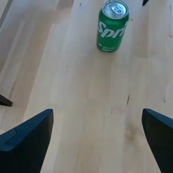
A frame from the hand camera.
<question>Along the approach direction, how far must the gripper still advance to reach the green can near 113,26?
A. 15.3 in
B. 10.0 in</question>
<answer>B.</answer>
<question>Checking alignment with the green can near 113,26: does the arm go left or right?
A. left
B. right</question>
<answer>B.</answer>
